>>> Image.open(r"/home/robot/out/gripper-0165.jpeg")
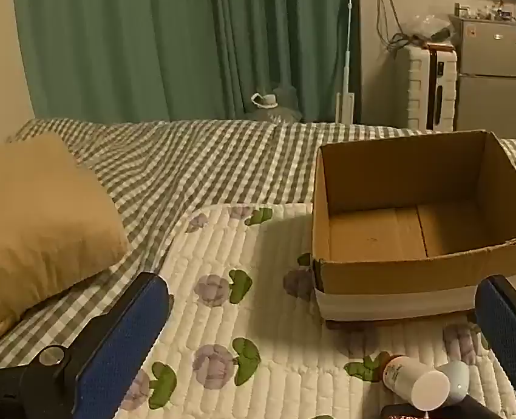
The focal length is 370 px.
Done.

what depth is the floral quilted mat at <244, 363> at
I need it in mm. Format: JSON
{"estimate_mm": 342}
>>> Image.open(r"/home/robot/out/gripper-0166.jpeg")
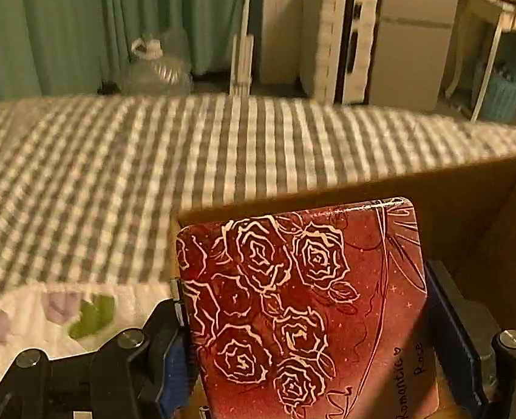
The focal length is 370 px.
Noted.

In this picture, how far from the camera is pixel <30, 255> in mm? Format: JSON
{"estimate_mm": 278}
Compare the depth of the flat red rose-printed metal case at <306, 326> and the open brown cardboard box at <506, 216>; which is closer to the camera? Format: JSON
{"estimate": "flat red rose-printed metal case"}
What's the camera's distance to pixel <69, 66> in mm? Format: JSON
{"estimate_mm": 1489}
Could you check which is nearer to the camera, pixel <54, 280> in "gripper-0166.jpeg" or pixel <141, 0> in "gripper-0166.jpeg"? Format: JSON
{"estimate": "pixel <54, 280> in \"gripper-0166.jpeg\""}
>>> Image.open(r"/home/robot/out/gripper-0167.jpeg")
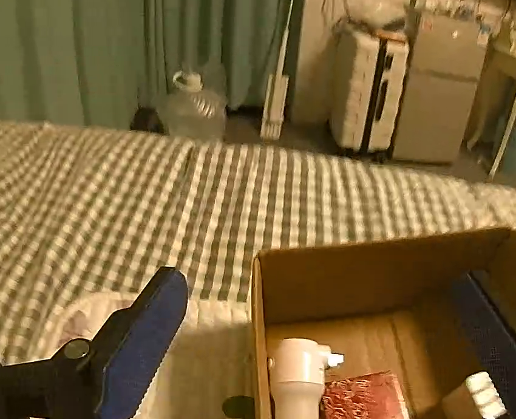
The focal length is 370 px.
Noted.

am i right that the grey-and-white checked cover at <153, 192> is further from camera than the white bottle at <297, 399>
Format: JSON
{"estimate": true}
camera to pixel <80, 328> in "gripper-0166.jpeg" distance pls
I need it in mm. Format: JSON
{"estimate_mm": 241}
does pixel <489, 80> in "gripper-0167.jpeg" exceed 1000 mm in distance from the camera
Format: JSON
{"estimate": true}
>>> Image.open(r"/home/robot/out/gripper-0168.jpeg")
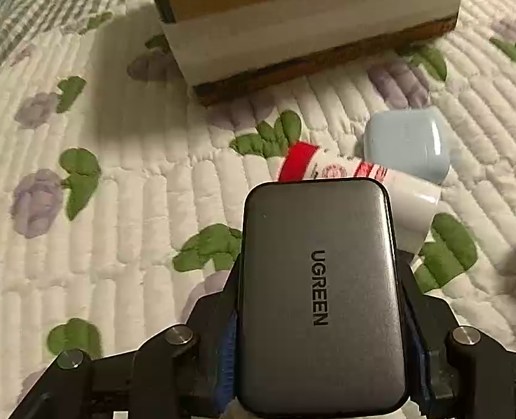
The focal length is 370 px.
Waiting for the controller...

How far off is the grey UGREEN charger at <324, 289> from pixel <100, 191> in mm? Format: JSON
{"estimate_mm": 160}
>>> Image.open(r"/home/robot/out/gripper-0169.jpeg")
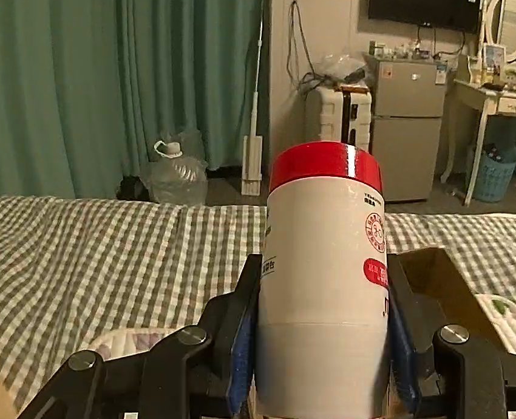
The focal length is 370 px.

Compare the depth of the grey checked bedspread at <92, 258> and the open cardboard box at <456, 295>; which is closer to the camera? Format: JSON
{"estimate": "open cardboard box"}
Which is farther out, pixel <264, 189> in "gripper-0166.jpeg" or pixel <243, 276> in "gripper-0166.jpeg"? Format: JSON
{"estimate": "pixel <264, 189> in \"gripper-0166.jpeg\""}
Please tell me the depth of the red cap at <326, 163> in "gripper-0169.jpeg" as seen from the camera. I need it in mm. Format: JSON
{"estimate_mm": 103}
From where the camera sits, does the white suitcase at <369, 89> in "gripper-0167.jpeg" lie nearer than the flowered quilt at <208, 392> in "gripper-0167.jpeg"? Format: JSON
{"estimate": false}
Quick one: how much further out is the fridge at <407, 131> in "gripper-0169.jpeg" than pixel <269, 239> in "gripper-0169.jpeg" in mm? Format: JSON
{"estimate_mm": 1728}
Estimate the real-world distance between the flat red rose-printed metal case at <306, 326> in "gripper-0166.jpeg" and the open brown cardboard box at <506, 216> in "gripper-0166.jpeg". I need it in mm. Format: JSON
{"estimate_mm": 208}
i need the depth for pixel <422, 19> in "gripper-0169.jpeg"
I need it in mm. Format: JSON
{"estimate_mm": 1821}
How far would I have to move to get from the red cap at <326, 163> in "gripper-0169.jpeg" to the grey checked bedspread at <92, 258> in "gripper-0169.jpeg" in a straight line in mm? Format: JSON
{"estimate_mm": 491}
